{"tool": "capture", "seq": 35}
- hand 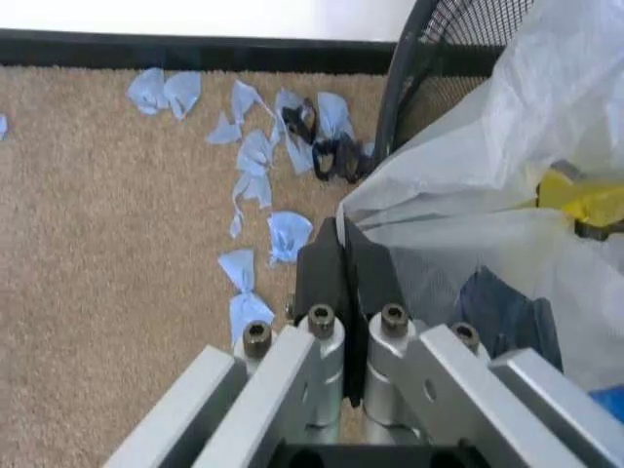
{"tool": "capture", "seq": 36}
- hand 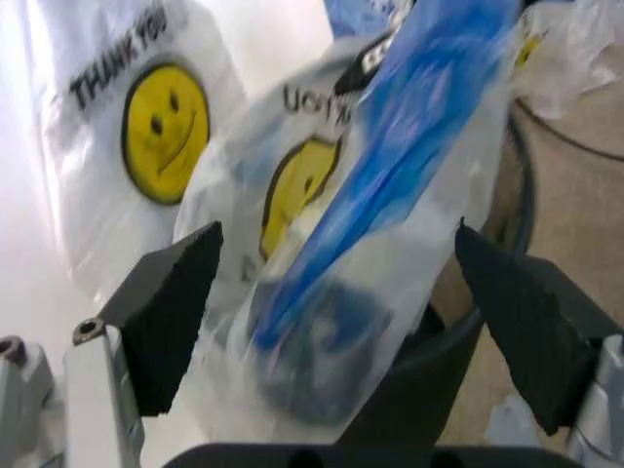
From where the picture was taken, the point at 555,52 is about 0.692 m away.
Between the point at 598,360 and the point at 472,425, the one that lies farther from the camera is the point at 472,425.
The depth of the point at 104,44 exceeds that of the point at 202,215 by 0.078 m.
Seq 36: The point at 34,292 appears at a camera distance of 0.292 m.
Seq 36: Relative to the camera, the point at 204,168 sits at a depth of 0.248 m.
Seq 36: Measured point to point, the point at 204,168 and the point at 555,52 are 0.808 m apart.
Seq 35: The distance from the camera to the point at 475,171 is 0.152 m.
